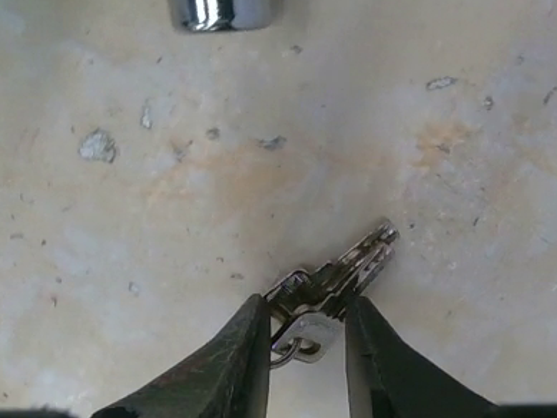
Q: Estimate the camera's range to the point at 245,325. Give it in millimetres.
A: Roughly 116 mm.
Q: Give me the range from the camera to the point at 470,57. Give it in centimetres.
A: Roughly 13.0 cm from the viewpoint.
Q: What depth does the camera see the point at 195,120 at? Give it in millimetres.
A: The camera is 140 mm from the point at 195,120.
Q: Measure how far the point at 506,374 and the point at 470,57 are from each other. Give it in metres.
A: I get 0.091 m.
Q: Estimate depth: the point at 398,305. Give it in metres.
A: 0.152 m or so.
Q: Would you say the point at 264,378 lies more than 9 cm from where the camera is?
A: yes
